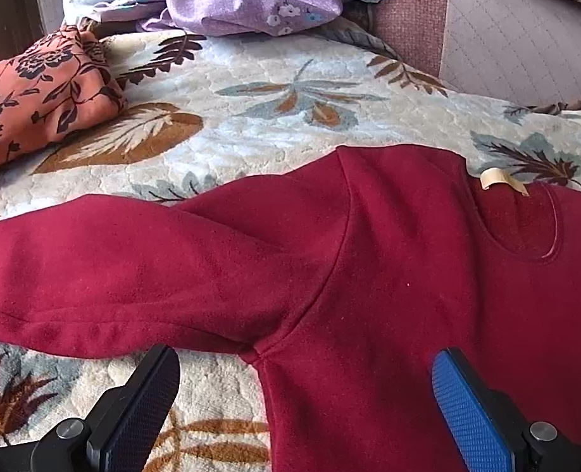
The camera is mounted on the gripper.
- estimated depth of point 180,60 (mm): 461
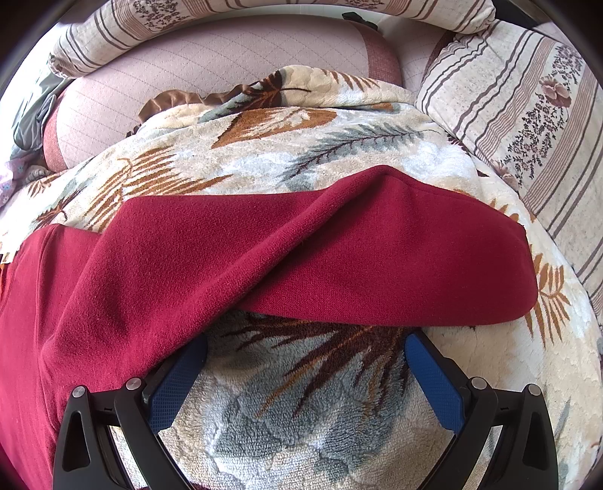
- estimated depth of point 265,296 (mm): 99
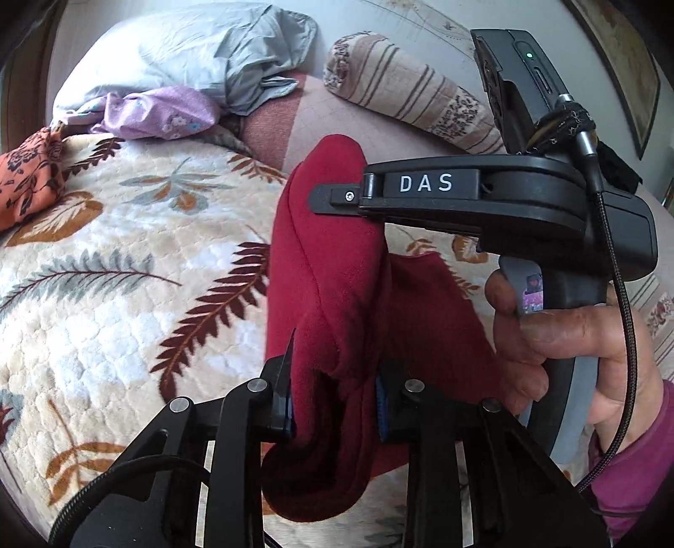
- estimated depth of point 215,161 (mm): 379
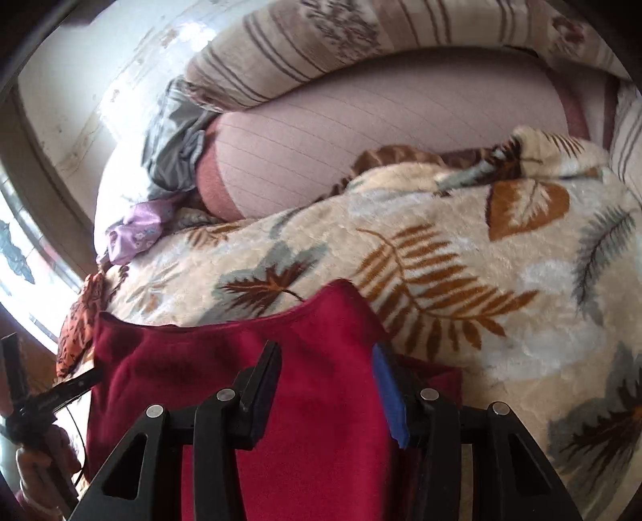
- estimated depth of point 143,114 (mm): 439
